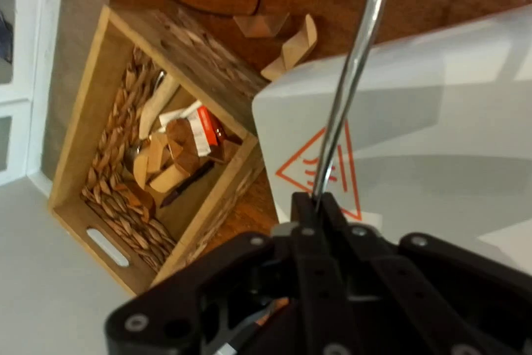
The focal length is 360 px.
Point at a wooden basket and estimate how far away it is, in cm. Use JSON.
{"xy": [171, 40], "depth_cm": 34.2}
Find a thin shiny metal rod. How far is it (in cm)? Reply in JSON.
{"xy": [344, 95], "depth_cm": 15.2}
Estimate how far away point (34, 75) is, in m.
1.51
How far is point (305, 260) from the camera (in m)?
0.10
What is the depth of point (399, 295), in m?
0.09
